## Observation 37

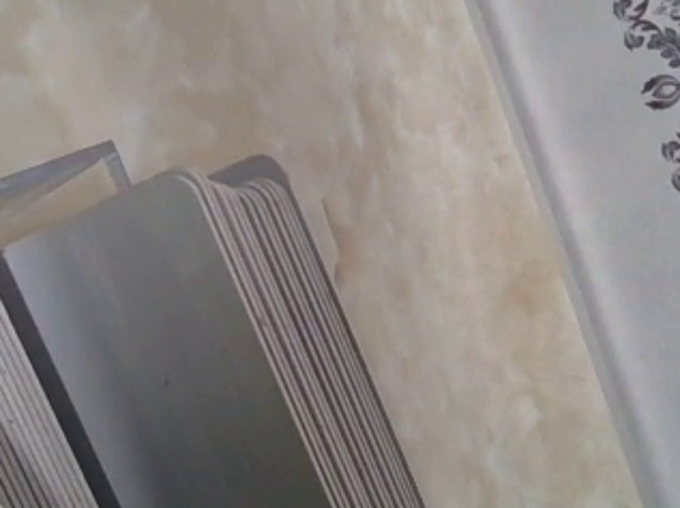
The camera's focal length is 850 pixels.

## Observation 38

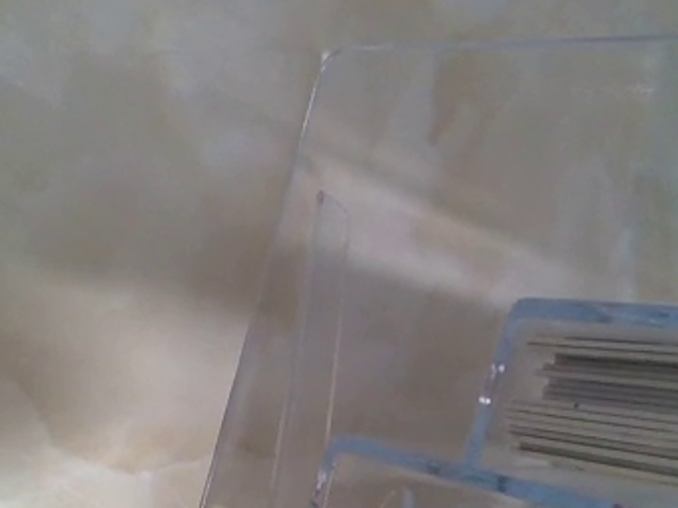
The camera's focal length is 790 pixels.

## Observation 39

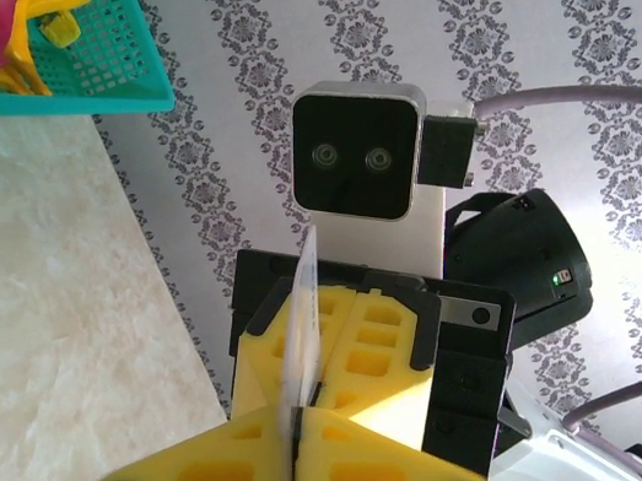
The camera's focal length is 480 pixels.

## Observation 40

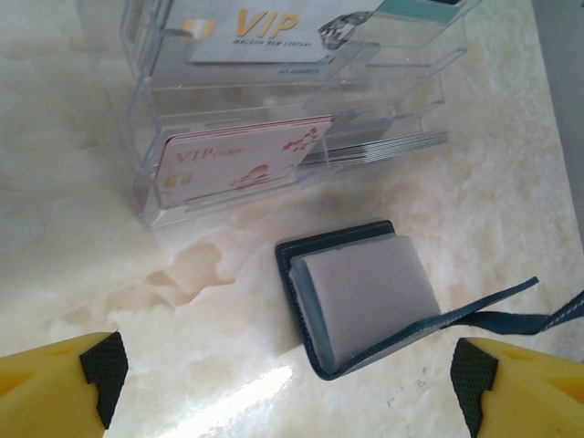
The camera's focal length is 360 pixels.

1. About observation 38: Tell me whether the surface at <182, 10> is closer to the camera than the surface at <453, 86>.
Yes.
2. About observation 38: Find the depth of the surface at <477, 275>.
That's 6 inches.
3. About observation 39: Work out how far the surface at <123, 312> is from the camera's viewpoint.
I'd say 20 inches.
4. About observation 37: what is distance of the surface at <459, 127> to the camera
13 inches from the camera.
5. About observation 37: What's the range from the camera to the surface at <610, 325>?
15 inches.
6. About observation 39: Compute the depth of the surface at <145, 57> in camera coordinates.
22 inches or so.
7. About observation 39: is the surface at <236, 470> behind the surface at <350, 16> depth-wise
No.
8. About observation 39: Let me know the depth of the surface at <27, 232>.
Roughly 16 inches.
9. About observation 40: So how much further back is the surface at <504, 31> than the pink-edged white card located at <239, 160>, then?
It's 11 inches deeper.
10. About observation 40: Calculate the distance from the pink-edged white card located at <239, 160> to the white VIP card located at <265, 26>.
Estimated: 2 inches.
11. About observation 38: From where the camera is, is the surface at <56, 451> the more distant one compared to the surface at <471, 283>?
No.
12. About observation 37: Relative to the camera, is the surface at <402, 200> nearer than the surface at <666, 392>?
Yes.
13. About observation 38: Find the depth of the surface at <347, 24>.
Roughly 5 inches from the viewpoint.
